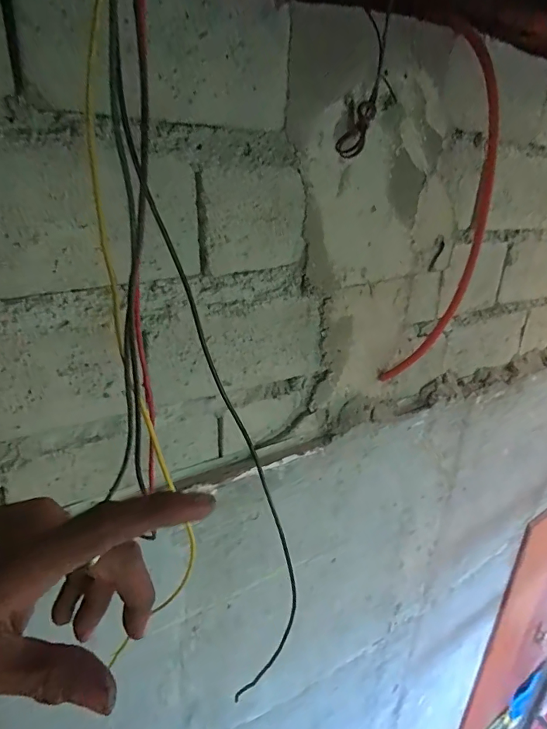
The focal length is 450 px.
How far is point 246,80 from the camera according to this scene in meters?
0.740

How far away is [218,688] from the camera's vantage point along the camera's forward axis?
3.865ft

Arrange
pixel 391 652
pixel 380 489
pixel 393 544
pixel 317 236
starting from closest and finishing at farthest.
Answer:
1. pixel 317 236
2. pixel 380 489
3. pixel 393 544
4. pixel 391 652

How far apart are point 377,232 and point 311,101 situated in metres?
0.325

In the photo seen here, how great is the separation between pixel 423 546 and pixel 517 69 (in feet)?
4.743

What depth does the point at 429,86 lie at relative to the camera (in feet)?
3.229

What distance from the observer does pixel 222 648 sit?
3.687 feet

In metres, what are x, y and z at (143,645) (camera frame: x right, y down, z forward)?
(-0.298, 0.643, 1.021)

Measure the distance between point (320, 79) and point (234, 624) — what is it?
48.23 inches

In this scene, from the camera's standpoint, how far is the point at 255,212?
33.05 inches

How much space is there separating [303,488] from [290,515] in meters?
0.079

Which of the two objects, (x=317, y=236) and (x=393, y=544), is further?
(x=393, y=544)

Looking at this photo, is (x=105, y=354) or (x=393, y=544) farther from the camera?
(x=393, y=544)

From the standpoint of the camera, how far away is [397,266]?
3.575 ft

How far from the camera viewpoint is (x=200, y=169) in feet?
2.489

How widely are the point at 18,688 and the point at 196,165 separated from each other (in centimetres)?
72.7

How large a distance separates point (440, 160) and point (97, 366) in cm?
90.2

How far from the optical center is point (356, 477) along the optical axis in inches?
47.89

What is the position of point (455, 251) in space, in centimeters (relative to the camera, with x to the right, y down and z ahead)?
(47.7, -29.6, 117.0)

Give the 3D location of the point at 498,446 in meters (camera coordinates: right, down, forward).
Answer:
(0.824, 0.300, 1.633)

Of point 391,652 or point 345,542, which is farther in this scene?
point 391,652

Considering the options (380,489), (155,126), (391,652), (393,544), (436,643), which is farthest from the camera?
(436,643)

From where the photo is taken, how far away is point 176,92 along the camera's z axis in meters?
0.727
